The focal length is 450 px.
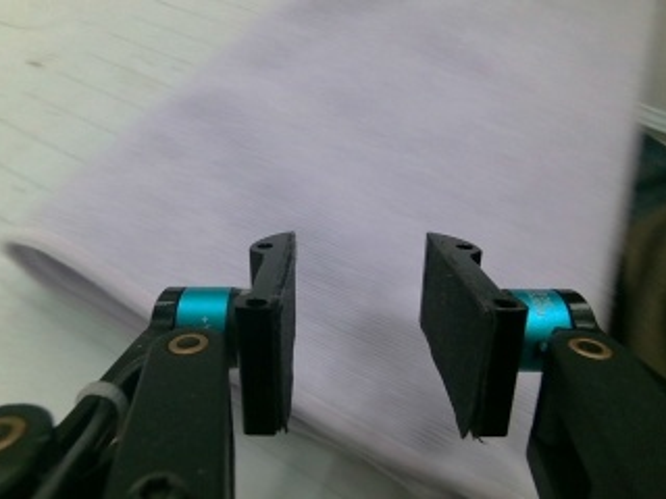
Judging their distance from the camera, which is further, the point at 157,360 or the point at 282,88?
the point at 282,88

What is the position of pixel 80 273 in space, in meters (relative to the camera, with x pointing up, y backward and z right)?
(-0.009, -0.161, -0.093)

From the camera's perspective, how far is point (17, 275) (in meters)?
0.163

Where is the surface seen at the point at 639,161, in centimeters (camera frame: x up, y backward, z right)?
(6.5, -33.7, 22.5)

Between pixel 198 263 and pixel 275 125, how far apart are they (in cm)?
7.9

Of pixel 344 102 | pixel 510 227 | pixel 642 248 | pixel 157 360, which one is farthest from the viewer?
pixel 642 248

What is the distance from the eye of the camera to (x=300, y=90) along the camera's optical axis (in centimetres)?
22.4

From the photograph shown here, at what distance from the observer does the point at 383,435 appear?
5.39 inches

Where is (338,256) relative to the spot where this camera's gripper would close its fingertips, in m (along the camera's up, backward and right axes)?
(0.005, -0.058, -0.004)

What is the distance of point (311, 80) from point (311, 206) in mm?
82

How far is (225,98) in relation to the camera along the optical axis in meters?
0.217

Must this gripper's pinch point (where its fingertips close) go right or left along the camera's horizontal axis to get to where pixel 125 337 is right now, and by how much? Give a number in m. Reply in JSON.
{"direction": "left", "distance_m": 0.077}

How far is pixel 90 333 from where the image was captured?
0.500 feet

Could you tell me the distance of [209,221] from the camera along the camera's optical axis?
18.0 cm

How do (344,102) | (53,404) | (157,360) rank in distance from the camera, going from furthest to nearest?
(344,102)
(53,404)
(157,360)

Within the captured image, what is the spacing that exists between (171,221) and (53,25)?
159mm

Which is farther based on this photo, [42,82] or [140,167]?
[42,82]

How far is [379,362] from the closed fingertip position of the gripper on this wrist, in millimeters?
48

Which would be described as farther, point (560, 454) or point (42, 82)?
point (42, 82)

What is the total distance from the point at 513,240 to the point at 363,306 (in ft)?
0.220

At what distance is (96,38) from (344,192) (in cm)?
16.9

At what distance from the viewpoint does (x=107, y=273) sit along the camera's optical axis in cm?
15.8

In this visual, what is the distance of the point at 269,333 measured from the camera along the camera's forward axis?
75mm

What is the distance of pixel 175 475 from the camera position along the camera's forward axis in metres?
0.046

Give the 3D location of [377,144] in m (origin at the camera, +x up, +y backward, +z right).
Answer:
(0.047, -0.205, 0.020)

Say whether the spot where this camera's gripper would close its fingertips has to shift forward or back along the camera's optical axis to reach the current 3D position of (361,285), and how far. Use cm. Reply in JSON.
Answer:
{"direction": "forward", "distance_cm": 5.1}

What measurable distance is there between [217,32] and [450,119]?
138 mm
